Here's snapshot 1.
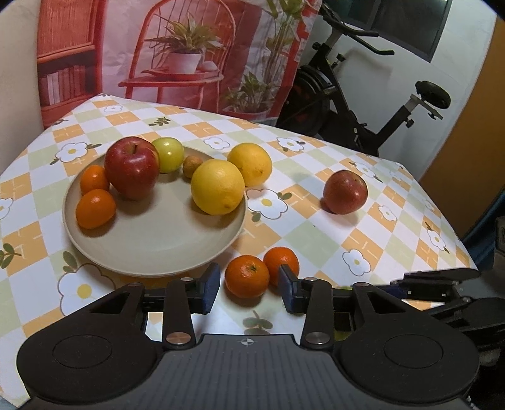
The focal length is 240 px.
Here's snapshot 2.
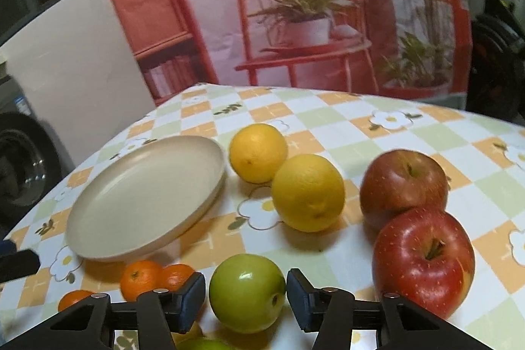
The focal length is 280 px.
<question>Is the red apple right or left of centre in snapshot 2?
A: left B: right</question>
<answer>B</answer>
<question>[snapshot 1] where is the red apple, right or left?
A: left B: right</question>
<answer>A</answer>
